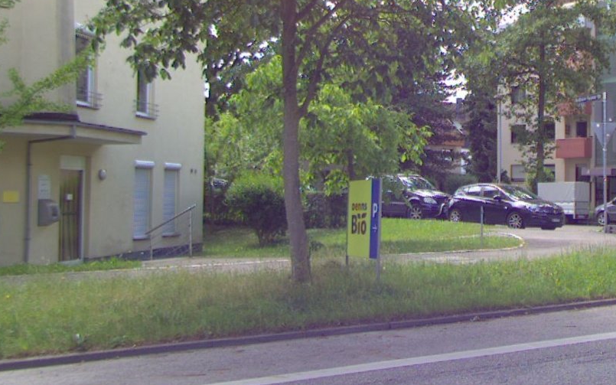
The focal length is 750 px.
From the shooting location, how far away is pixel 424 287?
947 centimetres

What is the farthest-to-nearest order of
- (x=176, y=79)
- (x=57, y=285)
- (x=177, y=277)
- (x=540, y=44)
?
(x=540, y=44)
(x=176, y=79)
(x=177, y=277)
(x=57, y=285)

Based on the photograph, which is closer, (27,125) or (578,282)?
(578,282)

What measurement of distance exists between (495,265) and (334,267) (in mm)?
2724

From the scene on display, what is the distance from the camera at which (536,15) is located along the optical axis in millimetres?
32177

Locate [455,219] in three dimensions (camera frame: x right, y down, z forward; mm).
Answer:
(4385, 779, 21981)

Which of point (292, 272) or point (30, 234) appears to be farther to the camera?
point (30, 234)

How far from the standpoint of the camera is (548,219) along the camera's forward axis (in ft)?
73.3

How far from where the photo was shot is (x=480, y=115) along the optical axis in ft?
188

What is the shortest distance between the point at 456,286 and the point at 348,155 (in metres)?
8.22

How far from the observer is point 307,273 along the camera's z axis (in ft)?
31.2

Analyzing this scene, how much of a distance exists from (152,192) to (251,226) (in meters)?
2.98

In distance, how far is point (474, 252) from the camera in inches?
530

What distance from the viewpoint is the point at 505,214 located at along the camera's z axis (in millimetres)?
22791

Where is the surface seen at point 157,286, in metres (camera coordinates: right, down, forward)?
(-1.70, 1.04, 9.18)

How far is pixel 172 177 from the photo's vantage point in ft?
78.0

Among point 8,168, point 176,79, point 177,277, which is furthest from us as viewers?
point 176,79

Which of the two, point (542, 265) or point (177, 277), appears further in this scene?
point (542, 265)

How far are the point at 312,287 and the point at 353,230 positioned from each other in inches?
55.0

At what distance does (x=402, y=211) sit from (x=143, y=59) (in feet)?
59.6

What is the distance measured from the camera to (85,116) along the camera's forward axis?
19.5 metres

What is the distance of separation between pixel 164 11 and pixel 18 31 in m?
8.70

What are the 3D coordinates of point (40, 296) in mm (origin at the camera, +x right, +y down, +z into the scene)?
(-2881, 1087, 8897)
